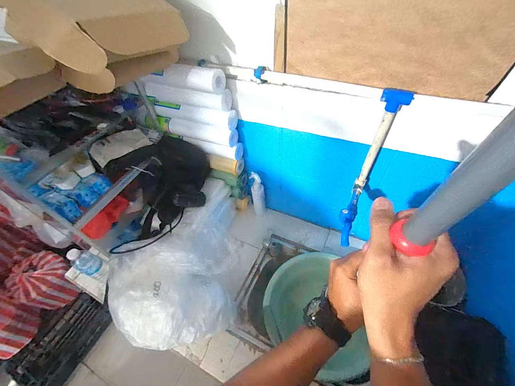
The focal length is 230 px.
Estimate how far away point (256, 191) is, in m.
0.893
